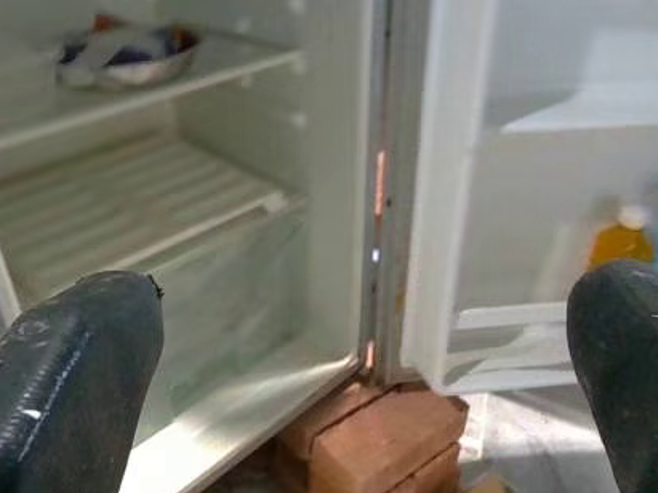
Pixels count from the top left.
If you measured from the camera, would the spot at pixel (647, 367) or the spot at pixel (365, 397) be closer? Answer: spot at pixel (647, 367)
How far does the spot at pixel (316, 292) lie from the point of view of this shot? Measure in mm. Roughly is fine. Just the number. Answer: 894
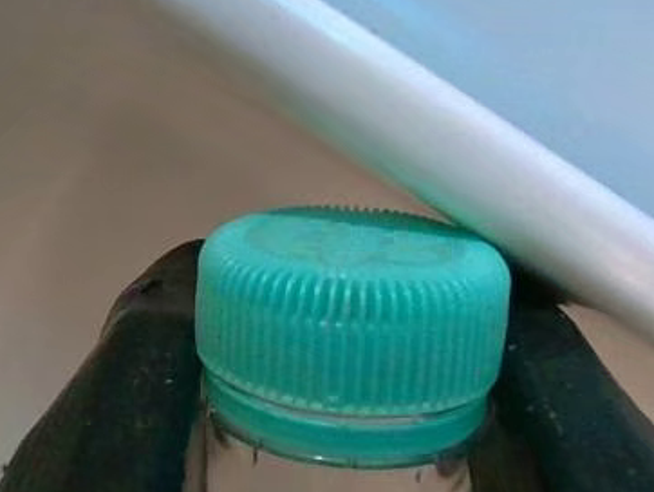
How far does the spot at pixel (452, 104) lie from the point of view of this shot? Measure in mm. Roughly is fine. Just the number. Answer: 66
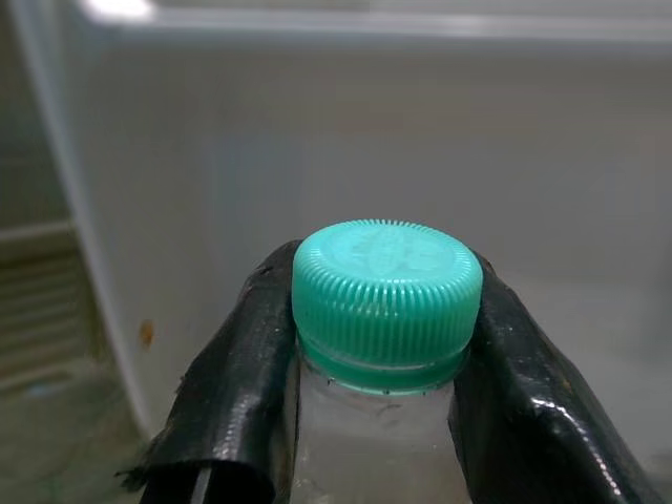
How far does the spot at pixel (258, 360) lie from the point of view of this shot? Measure in mm. Roughly is fine. Just the number. Answer: 58
